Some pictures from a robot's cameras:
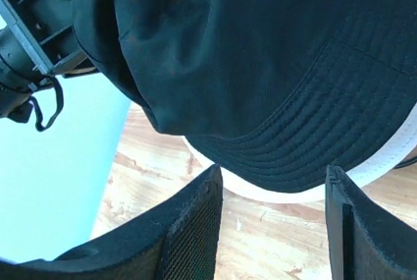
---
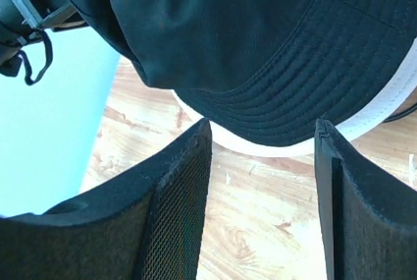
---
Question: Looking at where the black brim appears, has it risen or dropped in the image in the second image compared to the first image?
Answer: risen

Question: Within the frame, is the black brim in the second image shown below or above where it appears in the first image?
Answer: above

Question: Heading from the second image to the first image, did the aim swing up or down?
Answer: up

